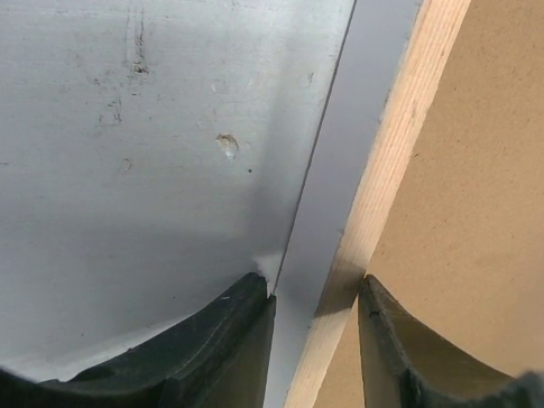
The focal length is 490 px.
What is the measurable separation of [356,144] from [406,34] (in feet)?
0.094

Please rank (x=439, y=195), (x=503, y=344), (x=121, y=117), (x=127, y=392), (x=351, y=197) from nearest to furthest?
(x=127, y=392)
(x=121, y=117)
(x=351, y=197)
(x=439, y=195)
(x=503, y=344)

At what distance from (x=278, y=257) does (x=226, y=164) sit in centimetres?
4.0

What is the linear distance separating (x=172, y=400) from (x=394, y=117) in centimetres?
8.3

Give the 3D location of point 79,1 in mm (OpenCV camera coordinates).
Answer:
(-33, -35, 89)

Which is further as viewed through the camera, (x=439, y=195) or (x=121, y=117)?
(x=439, y=195)

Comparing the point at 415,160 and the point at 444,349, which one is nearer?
the point at 444,349

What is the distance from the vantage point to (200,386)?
0.076 meters

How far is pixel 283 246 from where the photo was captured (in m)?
0.148

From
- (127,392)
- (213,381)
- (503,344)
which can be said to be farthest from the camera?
(503,344)

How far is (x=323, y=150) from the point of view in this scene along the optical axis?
13.0 centimetres

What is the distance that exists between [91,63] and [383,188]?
0.246 feet

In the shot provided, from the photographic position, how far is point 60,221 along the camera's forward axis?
4.33 inches

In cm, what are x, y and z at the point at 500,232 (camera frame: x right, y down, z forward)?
(9.9, 1.2, 20.0)

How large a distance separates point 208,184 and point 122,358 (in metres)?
0.051

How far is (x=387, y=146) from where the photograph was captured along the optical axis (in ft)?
0.397

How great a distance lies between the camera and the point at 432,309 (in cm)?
20.4

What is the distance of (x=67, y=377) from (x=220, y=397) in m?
0.068

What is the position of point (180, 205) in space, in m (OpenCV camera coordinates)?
(-0.022, 0.001, 0.123)

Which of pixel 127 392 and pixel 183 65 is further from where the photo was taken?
pixel 183 65

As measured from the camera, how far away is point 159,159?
113mm

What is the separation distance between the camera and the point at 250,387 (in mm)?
117

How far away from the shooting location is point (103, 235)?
0.117m
